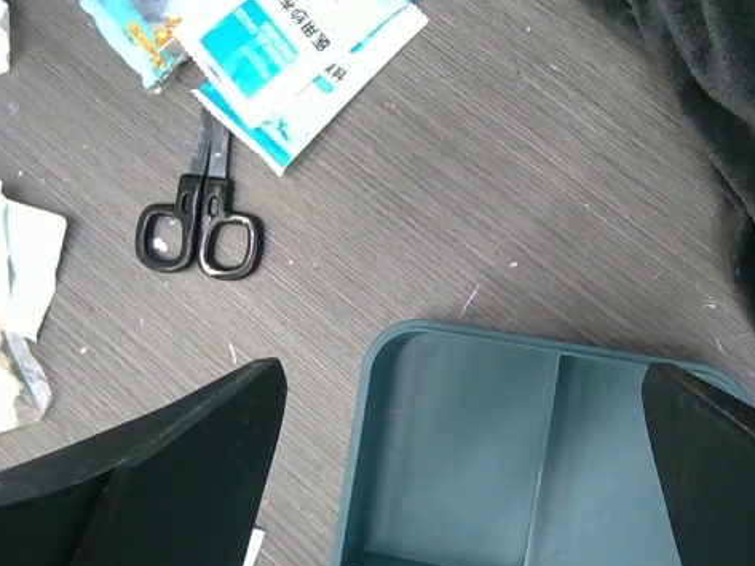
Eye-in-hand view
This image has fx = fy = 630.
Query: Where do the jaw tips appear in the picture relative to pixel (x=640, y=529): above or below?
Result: Above.
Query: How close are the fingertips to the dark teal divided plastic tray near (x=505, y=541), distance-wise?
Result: About 15.4 cm.
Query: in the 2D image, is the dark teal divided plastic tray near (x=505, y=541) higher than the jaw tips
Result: No.
